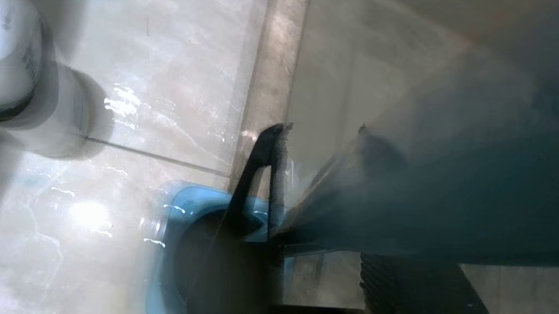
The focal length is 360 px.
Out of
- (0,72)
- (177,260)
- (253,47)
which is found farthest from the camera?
(253,47)

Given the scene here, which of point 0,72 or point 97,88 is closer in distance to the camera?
point 0,72

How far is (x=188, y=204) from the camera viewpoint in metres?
0.256

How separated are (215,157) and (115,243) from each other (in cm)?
14.7

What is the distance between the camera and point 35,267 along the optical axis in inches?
14.18

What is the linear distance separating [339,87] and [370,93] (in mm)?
54

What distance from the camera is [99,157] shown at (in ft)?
1.308

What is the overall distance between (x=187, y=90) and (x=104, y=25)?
122mm

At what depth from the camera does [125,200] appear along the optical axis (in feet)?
1.308

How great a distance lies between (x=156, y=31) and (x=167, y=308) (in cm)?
34.2

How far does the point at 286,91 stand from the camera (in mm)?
436

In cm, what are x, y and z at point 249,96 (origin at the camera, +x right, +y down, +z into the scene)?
(-3.9, -7.9, 45.9)

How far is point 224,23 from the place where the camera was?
47.3cm

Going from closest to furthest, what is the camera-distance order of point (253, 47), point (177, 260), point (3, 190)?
point (177, 260) → point (3, 190) → point (253, 47)

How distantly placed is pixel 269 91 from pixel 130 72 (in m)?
0.167

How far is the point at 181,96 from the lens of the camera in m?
0.440

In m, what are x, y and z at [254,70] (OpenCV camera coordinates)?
(-0.033, -0.115, 0.468)

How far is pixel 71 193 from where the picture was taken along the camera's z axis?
0.383 meters

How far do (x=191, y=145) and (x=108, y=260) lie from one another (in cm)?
15.6

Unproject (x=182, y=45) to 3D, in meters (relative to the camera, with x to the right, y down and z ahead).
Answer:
(-0.123, -0.142, 0.452)

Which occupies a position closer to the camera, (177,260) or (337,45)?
(177,260)

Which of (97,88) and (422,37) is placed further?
(422,37)

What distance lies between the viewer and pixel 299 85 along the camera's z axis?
447mm
